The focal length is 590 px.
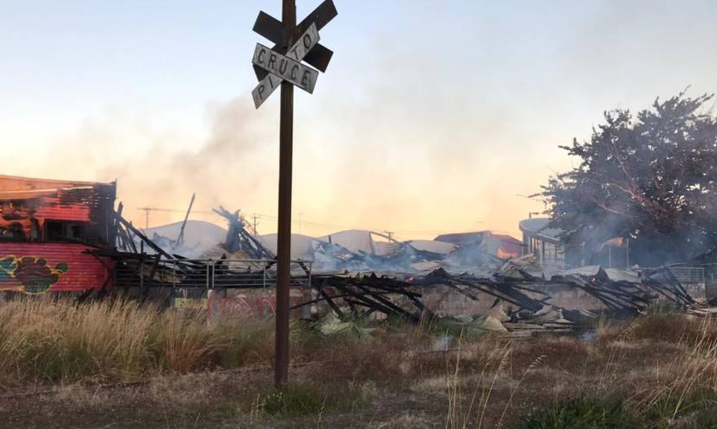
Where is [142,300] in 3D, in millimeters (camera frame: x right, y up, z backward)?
(-5177, -2077, -13982)

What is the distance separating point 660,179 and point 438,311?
17377mm

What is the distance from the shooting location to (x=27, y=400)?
20.5ft

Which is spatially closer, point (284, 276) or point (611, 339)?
point (284, 276)

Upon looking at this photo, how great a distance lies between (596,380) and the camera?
759 cm

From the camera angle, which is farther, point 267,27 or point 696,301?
point 696,301

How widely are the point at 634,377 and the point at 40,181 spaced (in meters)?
15.1

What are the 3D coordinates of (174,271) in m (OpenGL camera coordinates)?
(-4.59, -1.42, -14.50)

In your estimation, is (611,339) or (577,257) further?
(577,257)

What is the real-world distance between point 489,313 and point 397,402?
28.8ft

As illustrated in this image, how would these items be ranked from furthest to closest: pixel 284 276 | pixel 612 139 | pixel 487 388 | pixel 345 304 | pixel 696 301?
pixel 612 139, pixel 696 301, pixel 345 304, pixel 487 388, pixel 284 276

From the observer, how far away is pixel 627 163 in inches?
1129

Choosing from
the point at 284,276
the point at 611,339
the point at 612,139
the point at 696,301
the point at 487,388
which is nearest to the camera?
the point at 284,276

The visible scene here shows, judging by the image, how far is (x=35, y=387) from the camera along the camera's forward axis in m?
6.71

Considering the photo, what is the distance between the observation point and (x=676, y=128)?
93.2ft

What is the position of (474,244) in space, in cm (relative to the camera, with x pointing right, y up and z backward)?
(831, -214, -4191)

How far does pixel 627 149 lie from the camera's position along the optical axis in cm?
2906

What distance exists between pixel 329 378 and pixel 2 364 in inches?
158

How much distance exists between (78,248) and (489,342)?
11532mm

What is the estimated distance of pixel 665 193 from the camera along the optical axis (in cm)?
2756

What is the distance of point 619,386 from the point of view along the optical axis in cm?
677

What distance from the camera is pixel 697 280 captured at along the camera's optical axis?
24.9m

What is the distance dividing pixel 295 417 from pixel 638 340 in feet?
30.0
